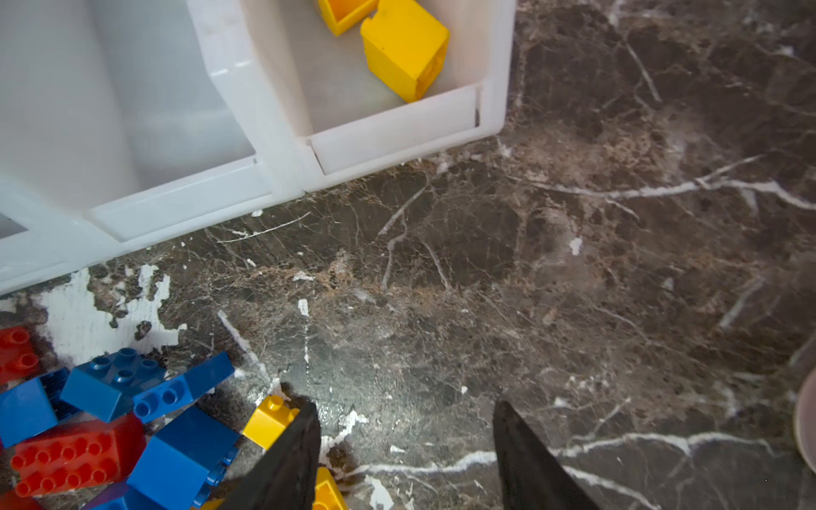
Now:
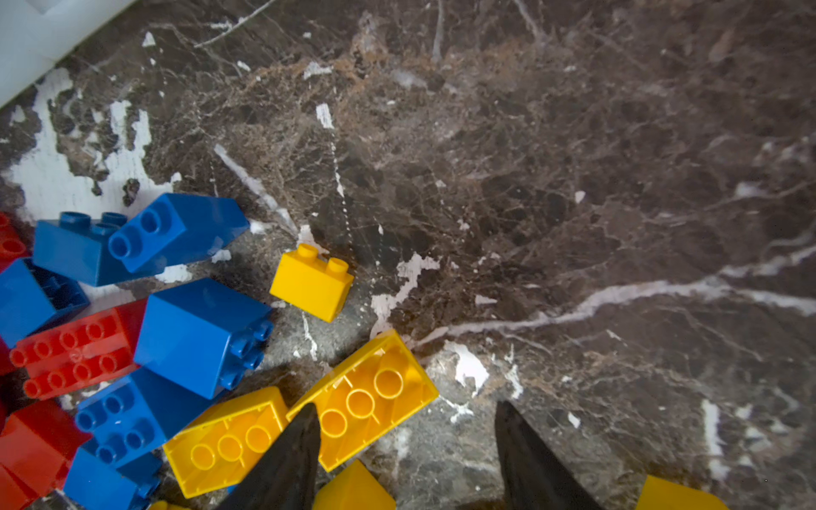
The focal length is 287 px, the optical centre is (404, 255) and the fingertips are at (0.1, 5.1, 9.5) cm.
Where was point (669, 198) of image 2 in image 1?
[517, 400]
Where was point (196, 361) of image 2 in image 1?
[177, 487]
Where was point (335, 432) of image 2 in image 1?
out of view
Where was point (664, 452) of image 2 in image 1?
out of view
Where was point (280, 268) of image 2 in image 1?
[253, 417]
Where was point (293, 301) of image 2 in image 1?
[258, 442]
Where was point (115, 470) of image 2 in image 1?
out of view
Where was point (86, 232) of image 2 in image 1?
[108, 381]
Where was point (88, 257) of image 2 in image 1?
[107, 401]
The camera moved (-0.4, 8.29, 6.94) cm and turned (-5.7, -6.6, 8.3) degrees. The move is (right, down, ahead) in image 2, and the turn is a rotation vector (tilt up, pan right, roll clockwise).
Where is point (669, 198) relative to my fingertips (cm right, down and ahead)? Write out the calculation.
In image 1: (517, 400)
Lens distortion: small, but non-square pixels can throw off triangulation
Estimated depth ~ 12.5 cm
Right of the camera ~ 11.6 cm
Down from the camera ~ -2.3 cm
Offset = (right, down, depth) - fingertips = (11.6, -2.3, 12.5) - (0.1, 5.1, 9.5) = (11.5, -7.4, 3.0) cm
Between the fingers? no
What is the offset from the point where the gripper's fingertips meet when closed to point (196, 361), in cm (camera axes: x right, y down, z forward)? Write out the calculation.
In image 1: (177, 487)
Lens distortion: small, but non-square pixels can throw off triangulation
Estimated depth ~ 12.3 cm
Right of the camera ~ -8.9 cm
Down from the camera ~ 4.3 cm
Offset = (right, down, depth) - fingertips = (-8.9, 4.3, 12.3) - (0.1, 5.1, 9.5) = (-9.0, -0.8, 2.8) cm
Between the fingers? no
